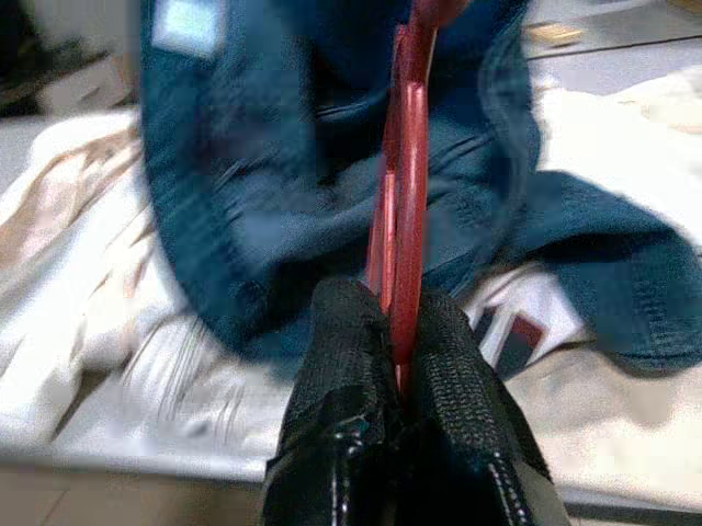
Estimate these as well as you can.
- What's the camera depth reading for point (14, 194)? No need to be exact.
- Around 363 mm.
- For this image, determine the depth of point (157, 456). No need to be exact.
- About 227 mm.
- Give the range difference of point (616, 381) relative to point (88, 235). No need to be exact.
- Estimated -100 mm.
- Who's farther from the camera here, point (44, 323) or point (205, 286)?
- I think point (44, 323).
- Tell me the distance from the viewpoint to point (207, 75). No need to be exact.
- 194 mm from the camera.
